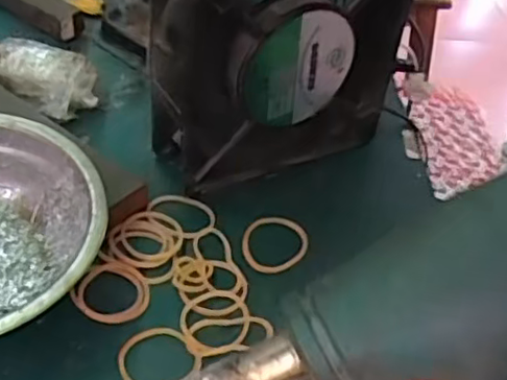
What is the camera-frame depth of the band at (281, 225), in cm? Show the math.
Edge pixels: (241, 245), (309, 245)
Physical size parallel to the image plane ≈ 3.3 cm
Apparent size = 309 − 241 = 68 px
Focal length ≈ 680 px
Depth = focal length × physical size ÷ apparent size = 680 × 3.3 ÷ 68 = 33.0 cm
